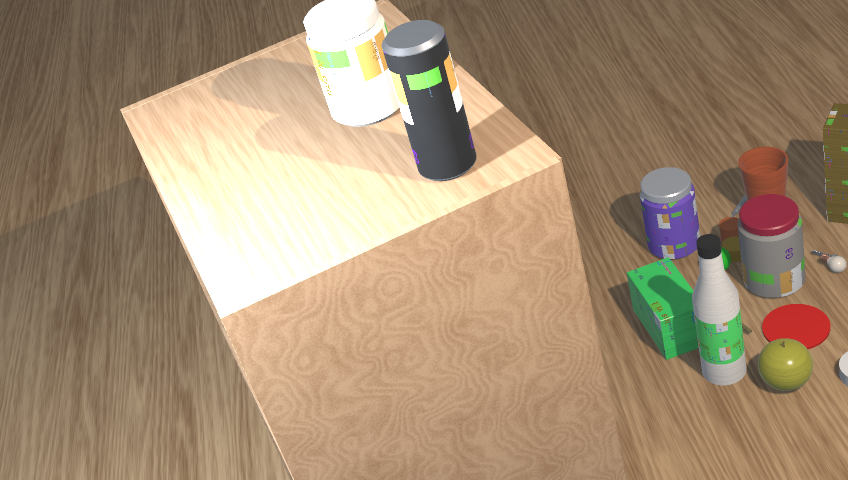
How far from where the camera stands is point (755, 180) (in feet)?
6.06

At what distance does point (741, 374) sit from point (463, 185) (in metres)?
0.77

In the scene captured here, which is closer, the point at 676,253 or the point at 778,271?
the point at 778,271

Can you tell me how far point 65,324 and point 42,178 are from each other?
1.766 ft

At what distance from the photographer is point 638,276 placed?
1763mm

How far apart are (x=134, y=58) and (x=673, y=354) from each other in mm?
1694

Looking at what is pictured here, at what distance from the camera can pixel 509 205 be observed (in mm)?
1041

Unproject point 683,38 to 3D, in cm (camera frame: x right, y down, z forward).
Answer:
(50.9, -39.6, 239.2)

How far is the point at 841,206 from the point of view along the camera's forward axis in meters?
1.84

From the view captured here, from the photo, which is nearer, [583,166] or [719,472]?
[719,472]

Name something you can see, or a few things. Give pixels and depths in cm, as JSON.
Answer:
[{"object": "box", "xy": [664, 306], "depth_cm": 170.1}, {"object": "coaster", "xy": [797, 324], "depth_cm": 171.4}]

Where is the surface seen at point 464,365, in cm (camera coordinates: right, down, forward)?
(3.7, 11.5, 111.3)

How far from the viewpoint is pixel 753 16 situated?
2.39 m

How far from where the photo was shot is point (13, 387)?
2033 millimetres

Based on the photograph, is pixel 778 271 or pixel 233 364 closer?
pixel 778 271

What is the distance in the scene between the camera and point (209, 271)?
1037mm

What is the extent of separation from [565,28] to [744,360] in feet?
3.52

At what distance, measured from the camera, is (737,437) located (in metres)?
1.59
